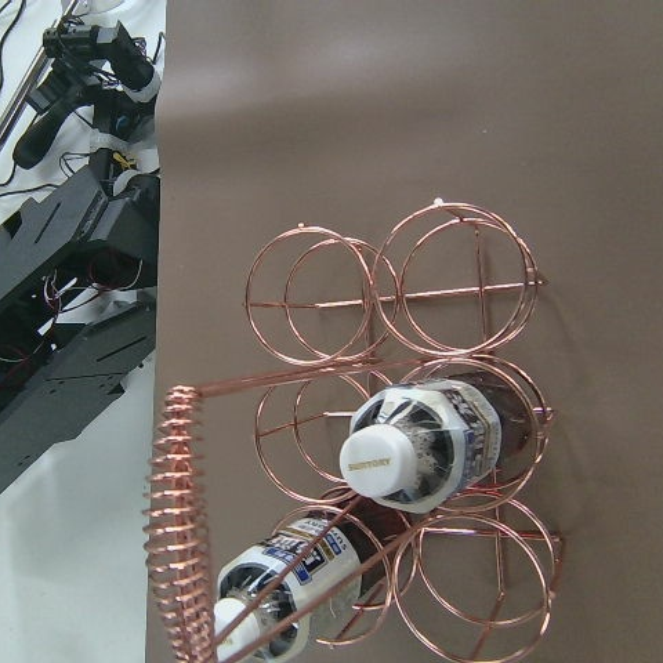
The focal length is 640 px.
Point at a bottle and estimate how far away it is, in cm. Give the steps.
Pixel: (427, 438)
Endpoints: (399, 384), (462, 488)
Size in pixels = √((462 − 399)² + (488 − 384)²) = 122 px
Physical size ≈ 5.7 cm
Depth = focal length × physical size ÷ size in pixels = 640 × 5.7 ÷ 122 = 29.9 cm
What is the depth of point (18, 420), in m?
0.64
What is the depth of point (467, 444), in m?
0.31
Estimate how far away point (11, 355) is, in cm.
67.8
